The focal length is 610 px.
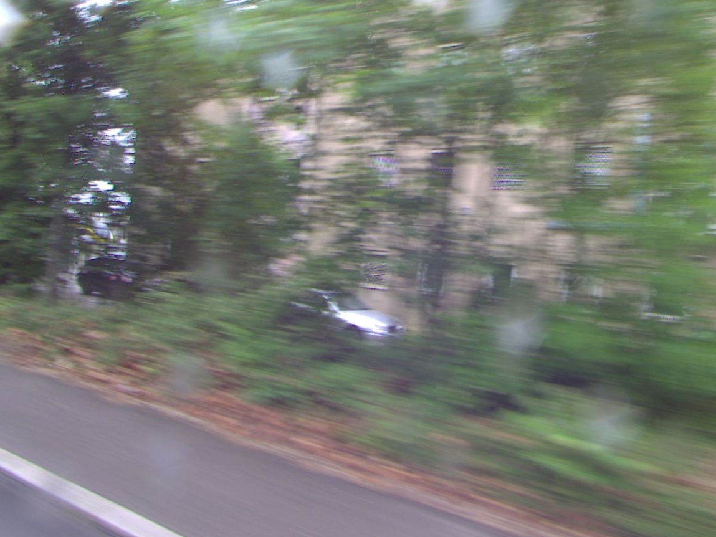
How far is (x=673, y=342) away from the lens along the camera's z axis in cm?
527

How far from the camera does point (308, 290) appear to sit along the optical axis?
6.49m

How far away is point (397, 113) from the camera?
4.53 meters

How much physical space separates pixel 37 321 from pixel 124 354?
163cm

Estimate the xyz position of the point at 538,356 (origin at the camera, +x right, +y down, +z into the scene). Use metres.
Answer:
(1.49, 0.69, 4.94)

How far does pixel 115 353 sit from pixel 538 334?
4.32 m

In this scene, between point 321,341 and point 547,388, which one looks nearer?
point 547,388

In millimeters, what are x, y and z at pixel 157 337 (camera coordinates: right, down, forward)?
(-2126, 717, 6755)

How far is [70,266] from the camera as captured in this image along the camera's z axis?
954 centimetres

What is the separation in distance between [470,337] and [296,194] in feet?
10.6

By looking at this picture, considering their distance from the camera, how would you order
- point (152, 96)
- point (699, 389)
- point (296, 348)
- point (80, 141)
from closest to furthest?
point (699, 389)
point (296, 348)
point (152, 96)
point (80, 141)

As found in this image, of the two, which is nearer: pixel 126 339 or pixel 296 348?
pixel 296 348

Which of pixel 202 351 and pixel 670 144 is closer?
pixel 670 144

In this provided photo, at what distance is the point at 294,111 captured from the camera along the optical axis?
7.53 meters

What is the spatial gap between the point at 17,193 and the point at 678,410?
9717 mm

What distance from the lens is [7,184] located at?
975 centimetres

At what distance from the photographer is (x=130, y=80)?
28.9 ft

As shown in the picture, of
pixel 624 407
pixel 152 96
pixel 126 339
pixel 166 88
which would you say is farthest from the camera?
pixel 166 88

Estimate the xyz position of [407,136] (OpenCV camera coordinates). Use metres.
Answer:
(0.63, -1.57, 7.57)

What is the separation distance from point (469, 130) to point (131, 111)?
14.7 ft

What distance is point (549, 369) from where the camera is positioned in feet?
16.0

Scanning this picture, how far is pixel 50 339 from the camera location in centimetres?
719

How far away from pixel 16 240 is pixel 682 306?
923 centimetres
